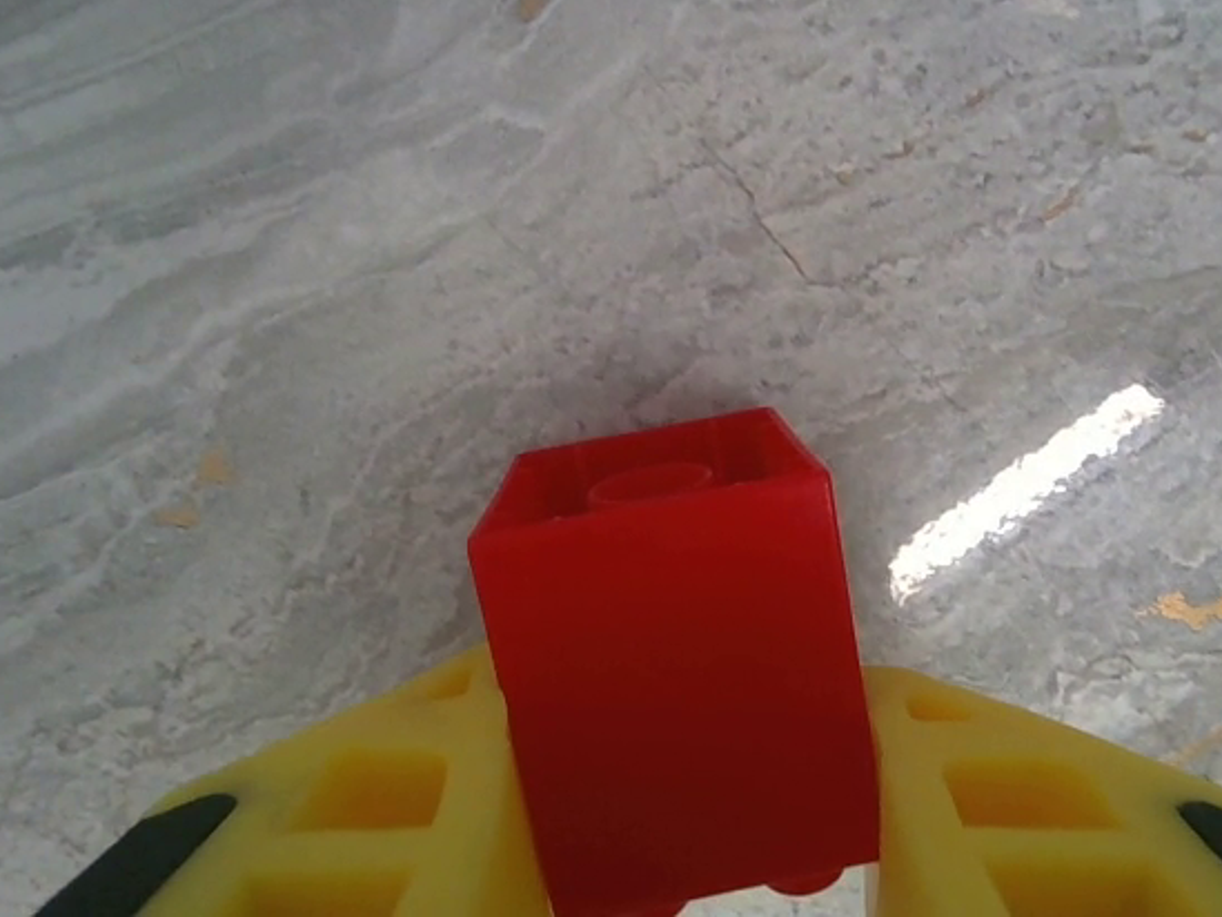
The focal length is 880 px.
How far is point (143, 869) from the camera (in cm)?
5.5
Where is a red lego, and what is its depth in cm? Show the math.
Pixel: (659, 570)
Edges: (508, 701), (854, 636)
Span in the image = sqrt((854 - 508)**2 + (701 - 636)**2) = 352 px
True span ~ 2.9 cm
Depth = focal length * true span / span in the image = 880 * 2.9 / 352 = 7.2 cm
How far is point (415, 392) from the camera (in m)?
0.106
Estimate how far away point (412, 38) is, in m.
0.101
